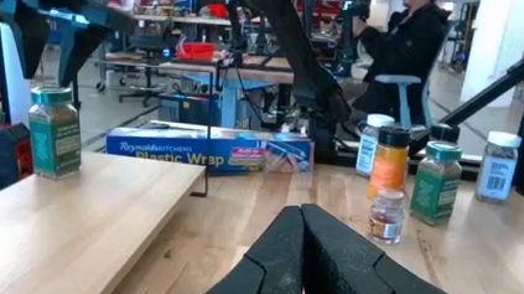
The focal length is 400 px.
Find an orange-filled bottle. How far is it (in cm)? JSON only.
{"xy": [388, 173], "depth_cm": 59.1}
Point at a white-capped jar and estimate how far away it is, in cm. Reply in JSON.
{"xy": [501, 153], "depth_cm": 61.0}
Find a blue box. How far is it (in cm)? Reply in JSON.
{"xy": [245, 150], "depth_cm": 68.1}
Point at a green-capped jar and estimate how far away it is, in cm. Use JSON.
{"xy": [55, 135], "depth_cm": 47.4}
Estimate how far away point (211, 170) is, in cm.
67.9
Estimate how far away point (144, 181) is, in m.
0.504
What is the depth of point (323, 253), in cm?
7.8
